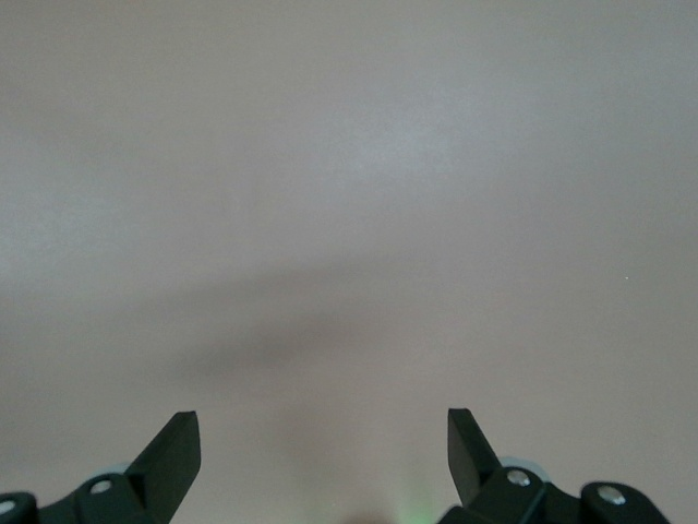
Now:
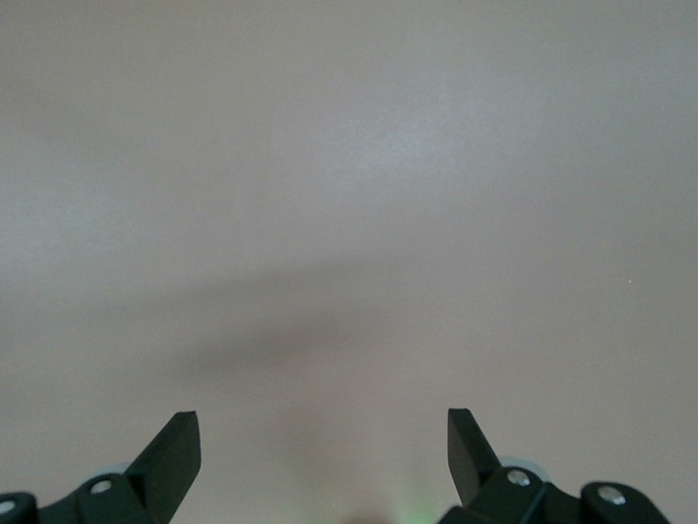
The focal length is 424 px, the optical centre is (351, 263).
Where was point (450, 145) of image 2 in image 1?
[446, 144]
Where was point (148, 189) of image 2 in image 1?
[145, 191]
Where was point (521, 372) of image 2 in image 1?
[520, 371]
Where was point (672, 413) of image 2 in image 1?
[673, 411]
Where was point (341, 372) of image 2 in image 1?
[339, 372]
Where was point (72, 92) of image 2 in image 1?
[68, 95]
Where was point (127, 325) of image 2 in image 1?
[125, 327]
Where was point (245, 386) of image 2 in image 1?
[244, 387]
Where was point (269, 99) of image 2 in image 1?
[264, 100]
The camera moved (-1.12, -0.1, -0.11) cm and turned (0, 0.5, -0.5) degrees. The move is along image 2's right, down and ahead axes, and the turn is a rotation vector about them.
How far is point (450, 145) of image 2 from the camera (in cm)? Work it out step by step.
Same point in image 1: (446, 144)
Lens distortion: small
With the camera's turn undone = (446, 144) rotated by (0, -0.5, 0.5) degrees = (443, 145)
Disparity in x = 443 - 450 = -7 px, too small to triangulate
Depth by eye ≈ 61.7 cm
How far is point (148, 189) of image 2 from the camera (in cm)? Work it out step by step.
Same point in image 1: (145, 191)
Lens distortion: small
With the camera's turn undone = (145, 191) rotated by (0, -0.5, 0.5) degrees = (141, 189)
Disparity in x = 141 - 148 = -7 px, too small to triangulate
Depth by eye ≈ 63.3 cm
